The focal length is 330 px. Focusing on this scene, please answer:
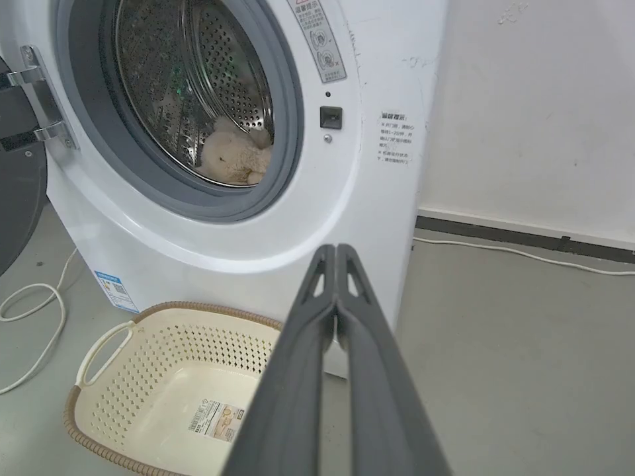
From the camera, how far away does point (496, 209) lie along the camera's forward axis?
0.848 m

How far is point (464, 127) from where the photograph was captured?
0.760 m

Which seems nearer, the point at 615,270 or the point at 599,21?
the point at 599,21

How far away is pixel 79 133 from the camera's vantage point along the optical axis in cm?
47.0

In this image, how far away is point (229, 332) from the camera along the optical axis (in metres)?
0.575

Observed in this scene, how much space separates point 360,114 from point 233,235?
0.269 metres

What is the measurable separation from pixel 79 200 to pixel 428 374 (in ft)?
2.252

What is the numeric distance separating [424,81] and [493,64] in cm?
55.4

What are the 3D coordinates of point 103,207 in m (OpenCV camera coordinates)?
(-0.349, -0.049, 0.530)

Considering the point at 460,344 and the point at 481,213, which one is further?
the point at 481,213

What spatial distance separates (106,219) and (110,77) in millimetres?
222

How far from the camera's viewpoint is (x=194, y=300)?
1.942 ft

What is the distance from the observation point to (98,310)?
2.515 ft

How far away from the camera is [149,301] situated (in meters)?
0.656

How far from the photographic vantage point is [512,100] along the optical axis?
0.691m

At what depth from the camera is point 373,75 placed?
0.888 feet

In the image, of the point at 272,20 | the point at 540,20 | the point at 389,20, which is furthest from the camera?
the point at 540,20

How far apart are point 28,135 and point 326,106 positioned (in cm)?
41.9

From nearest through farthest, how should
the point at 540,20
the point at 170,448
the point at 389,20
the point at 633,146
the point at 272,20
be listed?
the point at 389,20, the point at 272,20, the point at 170,448, the point at 540,20, the point at 633,146

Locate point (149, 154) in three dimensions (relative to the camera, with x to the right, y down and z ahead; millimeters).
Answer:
(-272, -135, 524)

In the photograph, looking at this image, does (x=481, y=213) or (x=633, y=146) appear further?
(x=481, y=213)

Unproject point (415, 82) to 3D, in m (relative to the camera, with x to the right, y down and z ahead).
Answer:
(0.081, -0.129, 0.263)

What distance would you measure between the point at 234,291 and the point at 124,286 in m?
0.283
